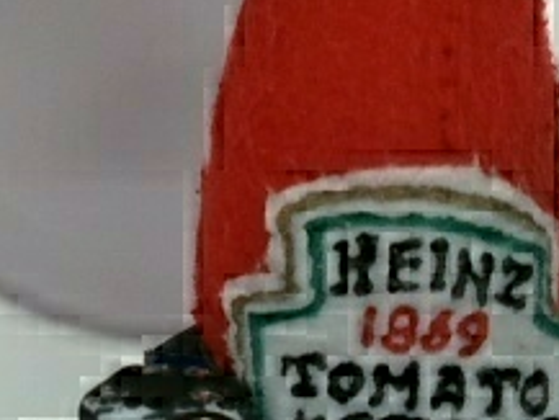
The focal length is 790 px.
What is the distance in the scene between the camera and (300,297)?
5.11 inches

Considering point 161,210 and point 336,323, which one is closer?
point 336,323

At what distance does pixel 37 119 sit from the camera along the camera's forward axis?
323 millimetres

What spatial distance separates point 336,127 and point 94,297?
0.217 metres

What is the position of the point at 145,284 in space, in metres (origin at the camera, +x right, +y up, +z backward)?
(-0.055, -0.031, -0.325)

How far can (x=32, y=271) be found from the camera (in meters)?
0.323

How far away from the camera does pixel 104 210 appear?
1.064 ft

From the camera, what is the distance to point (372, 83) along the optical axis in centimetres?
13.2

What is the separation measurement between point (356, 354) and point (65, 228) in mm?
220

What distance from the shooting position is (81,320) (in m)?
0.325

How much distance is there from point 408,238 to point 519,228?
18 mm

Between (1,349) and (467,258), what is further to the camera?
(1,349)

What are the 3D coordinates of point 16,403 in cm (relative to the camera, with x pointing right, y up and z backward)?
(-11.5, -8.5, -34.1)

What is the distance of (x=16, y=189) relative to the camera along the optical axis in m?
0.322

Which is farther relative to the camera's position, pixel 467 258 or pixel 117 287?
pixel 117 287

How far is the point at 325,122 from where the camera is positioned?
0.132 m

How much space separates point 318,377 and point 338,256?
0.020 m

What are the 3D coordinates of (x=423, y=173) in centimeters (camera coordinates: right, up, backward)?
(2.3, 0.6, -13.0)

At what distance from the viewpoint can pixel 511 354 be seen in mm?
130
